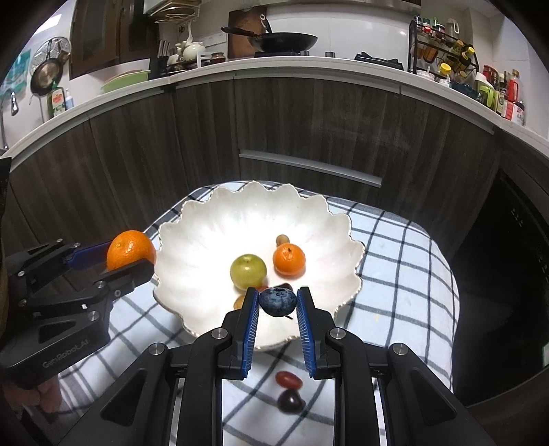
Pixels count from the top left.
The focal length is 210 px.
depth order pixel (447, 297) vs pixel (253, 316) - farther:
pixel (447, 297)
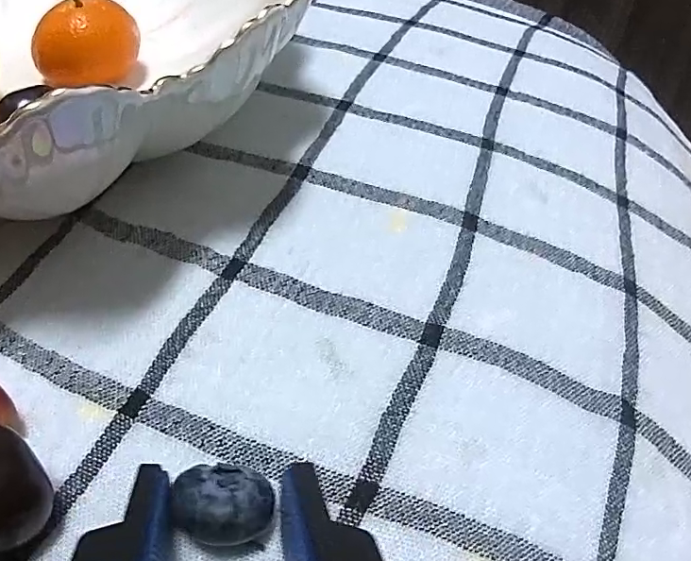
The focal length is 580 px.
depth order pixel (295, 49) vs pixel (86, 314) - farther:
pixel (295, 49)
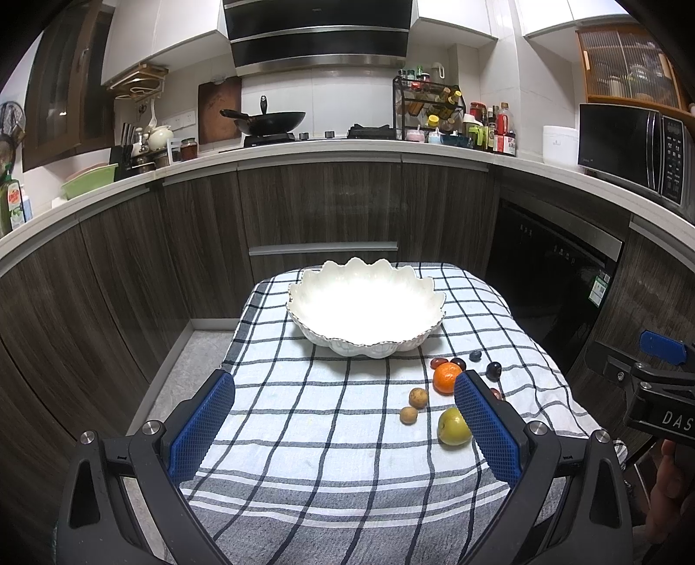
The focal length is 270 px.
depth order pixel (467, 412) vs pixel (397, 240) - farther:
pixel (397, 240)
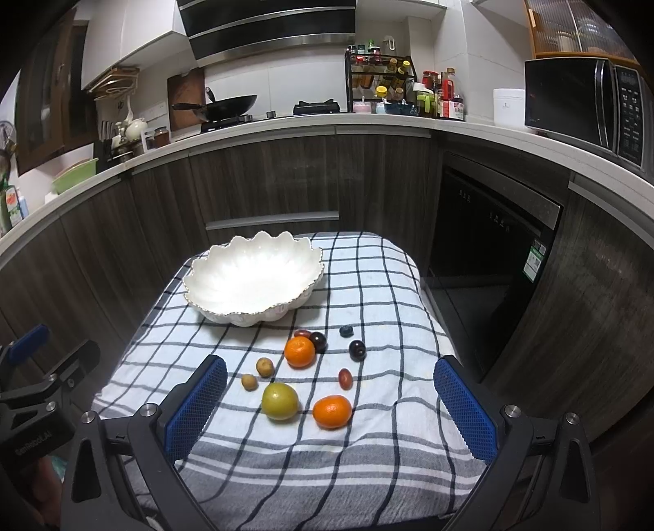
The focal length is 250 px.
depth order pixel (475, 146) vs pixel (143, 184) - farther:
pixel (143, 184)
